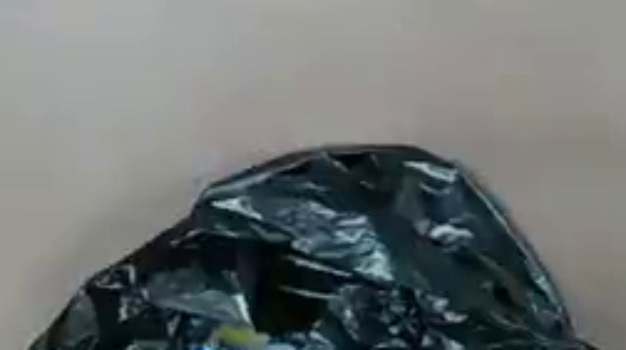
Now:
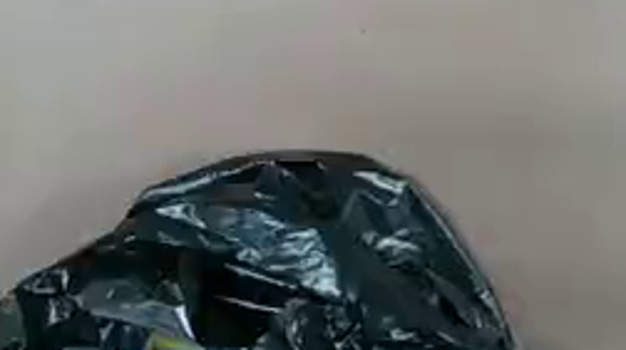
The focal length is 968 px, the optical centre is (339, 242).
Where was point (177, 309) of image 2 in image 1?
[236, 297]
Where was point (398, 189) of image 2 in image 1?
[450, 178]
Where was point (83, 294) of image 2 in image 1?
[147, 287]
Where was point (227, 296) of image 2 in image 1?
[284, 285]
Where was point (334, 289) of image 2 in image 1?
[386, 274]
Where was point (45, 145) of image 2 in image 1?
[112, 149]
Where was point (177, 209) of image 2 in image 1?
[234, 202]
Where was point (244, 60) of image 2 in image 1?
[297, 60]
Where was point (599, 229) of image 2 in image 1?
out of view
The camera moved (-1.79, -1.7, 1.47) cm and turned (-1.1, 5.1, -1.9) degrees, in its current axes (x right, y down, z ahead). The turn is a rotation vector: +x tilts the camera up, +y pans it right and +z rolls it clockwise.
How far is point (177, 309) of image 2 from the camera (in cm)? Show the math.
Same point in image 1: (236, 297)
Lens distortion: small
Without the rotation = (236, 297) rotated by (1.1, -5.1, 1.9) degrees = (146, 274)
Disparity in y = 274 − 309 = -35 px
Pixels from centre = 274 − 242 = 32 px
Depth = (focal length × move down − pixels from centre × move ahead) / disparity = (968 × (-1.7) − 32 × 1.47) / (-35) = (-1645.6 − 47.04) / (-35) = -1692.64 / (-35) = 48.4 cm
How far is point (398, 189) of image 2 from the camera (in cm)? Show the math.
Same point in image 1: (450, 178)
Lens distortion: small
Without the rotation = (450, 178) rotated by (1.1, -5.1, 1.9) degrees = (366, 162)
Disparity in x = 366 − 398 = -32 px
Pixels from centre = 366 − 339 = 27 px
Depth = (focal length × move right − pixels from centre × move ahead) / disparity = (968 × (-1.79) − 27 × 1.47) / (-32) = (-1732.72 − 39.69) / (-32) = -1772.41 / (-32) = 55.4 cm
